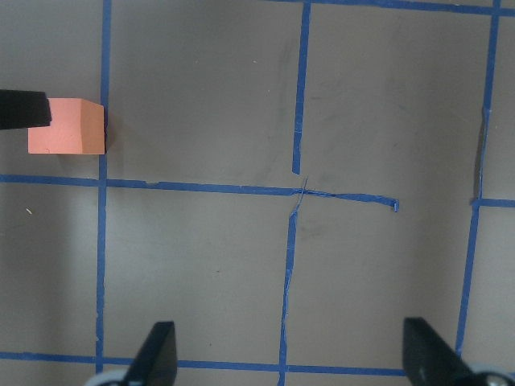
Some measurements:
To point right at the orange block, I need to shift 8.6in left and 3.9in up.
The axial distance from the jaws to the orange block is 10.2in.
